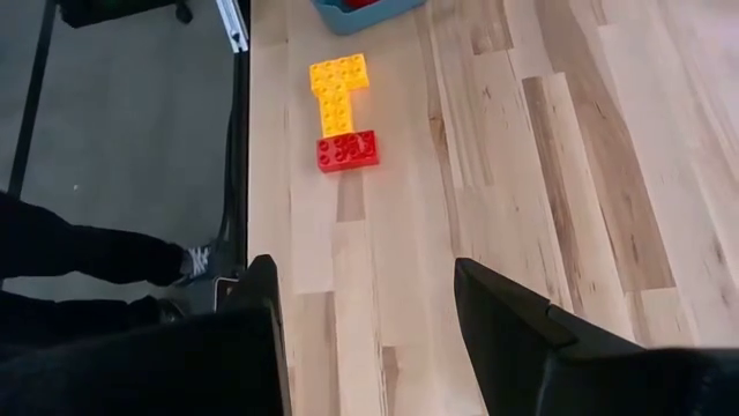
Planning a pinch grasp: is the red block seen at (344, 150) narrower than the 80mm finger gap? Answer yes or no.
yes
The red block seen at (344, 150): how long? Measure in millimeters. A rough figure will do. Tell me briefly.
The span of the red block seen at (344, 150) along its longest direction is 63mm.
